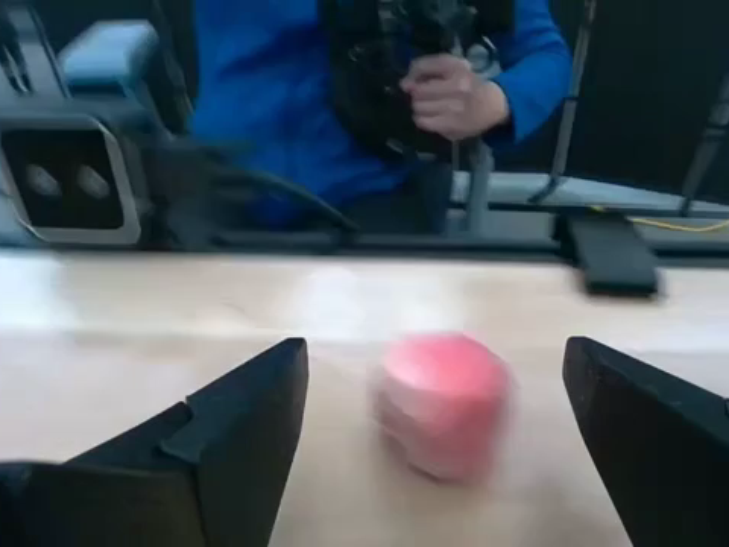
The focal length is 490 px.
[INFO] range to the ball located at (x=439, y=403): 9.8cm
